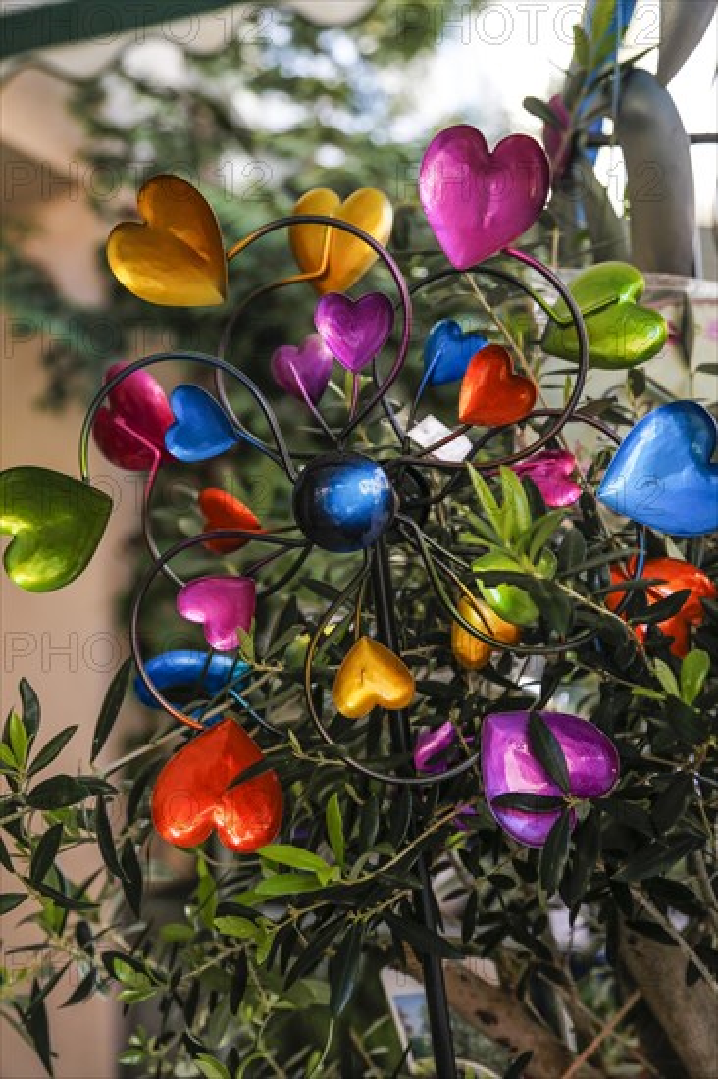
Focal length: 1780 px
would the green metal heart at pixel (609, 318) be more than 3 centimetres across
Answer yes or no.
yes

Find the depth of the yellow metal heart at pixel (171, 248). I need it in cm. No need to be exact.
100

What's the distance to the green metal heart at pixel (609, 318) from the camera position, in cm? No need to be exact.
103

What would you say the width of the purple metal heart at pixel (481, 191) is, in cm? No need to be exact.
8

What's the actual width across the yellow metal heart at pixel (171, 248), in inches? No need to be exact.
3

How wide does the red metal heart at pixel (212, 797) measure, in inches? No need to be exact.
3

